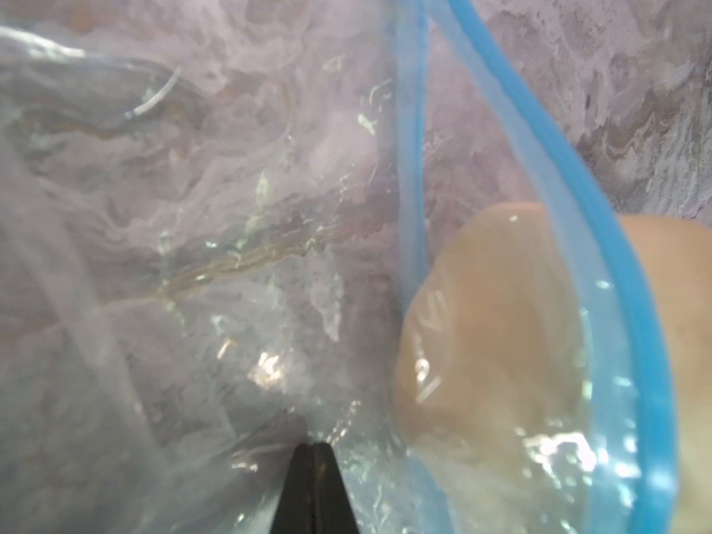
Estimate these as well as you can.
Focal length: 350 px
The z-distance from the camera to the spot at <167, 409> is 7.3 cm.
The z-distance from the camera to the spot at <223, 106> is 7.0 cm.
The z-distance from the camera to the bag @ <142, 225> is 6.4 cm.
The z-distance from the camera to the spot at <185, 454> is 7.7 cm.
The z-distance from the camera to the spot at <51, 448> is 6.1 cm.
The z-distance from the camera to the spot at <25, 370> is 5.6 cm.
